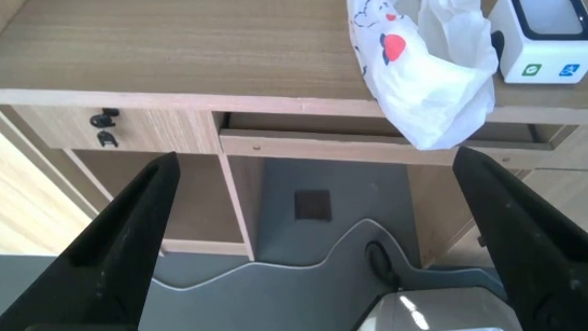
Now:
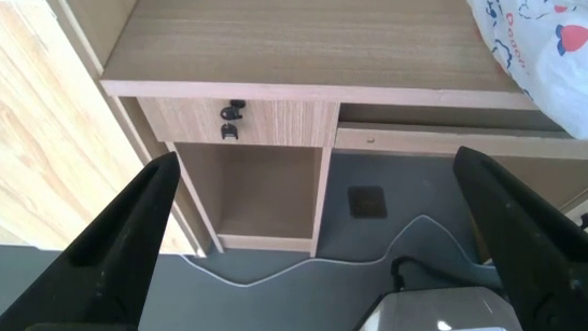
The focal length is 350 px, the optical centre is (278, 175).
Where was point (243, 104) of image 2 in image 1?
[117, 112]
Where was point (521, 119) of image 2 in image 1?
hidden
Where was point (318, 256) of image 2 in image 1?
[257, 259]
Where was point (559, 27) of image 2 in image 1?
[382, 36]
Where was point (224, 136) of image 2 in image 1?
[103, 143]
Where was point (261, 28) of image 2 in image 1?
[137, 35]
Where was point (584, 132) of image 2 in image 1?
[420, 141]
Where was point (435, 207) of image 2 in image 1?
[379, 211]
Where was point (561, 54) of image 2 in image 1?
[386, 64]
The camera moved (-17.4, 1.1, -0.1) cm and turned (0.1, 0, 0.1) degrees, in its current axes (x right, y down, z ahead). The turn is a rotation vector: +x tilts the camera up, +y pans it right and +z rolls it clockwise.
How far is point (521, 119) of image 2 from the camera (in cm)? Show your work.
Match in image 1: hidden, so can't triangulate
Depth by eye: about 50.5 cm
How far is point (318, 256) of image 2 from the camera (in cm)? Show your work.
Match in image 1: (257, 259)
Lens distortion: small
With the camera's turn undone = (257, 259) rotated by (-0.1, 0, -0.1) degrees = (257, 260)
Disparity in x = 257 - 318 = -61 px
Pixels from centre = 257 - 278 = -21 px
Depth = (focal length * move right - pixels from centre * move ahead) / disparity = (350 * (-17.4) - (-21) * (-0.1)) / (-61) = (-6090 - 2.1) / (-61) = -6092.1 / (-61) = 99.9 cm
